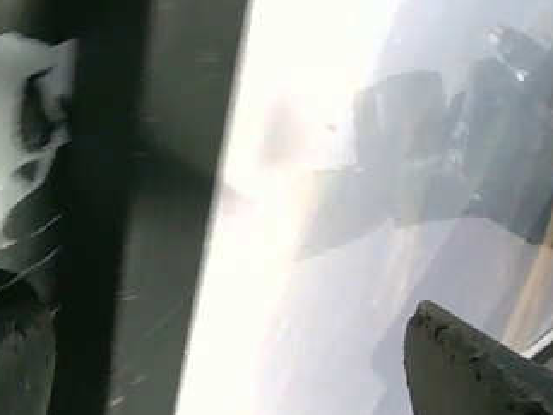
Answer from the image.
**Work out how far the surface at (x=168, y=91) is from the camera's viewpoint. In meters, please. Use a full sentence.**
The distance between the lens and the surface at (x=168, y=91) is 0.124 m.

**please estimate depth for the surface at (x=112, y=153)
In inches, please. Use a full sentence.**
The camera is separated from the surface at (x=112, y=153) by 5.0 in.

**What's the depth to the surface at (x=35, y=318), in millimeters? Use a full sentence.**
Seen from the camera, the surface at (x=35, y=318) lies at a depth of 133 mm.

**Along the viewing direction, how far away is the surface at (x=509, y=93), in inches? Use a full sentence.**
The surface at (x=509, y=93) appears at a camera distance of 9.4 in.

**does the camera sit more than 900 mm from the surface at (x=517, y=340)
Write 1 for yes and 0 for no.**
0

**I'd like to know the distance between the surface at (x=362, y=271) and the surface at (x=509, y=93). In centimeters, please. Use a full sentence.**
The distance of the surface at (x=362, y=271) from the surface at (x=509, y=93) is about 7.4 cm.

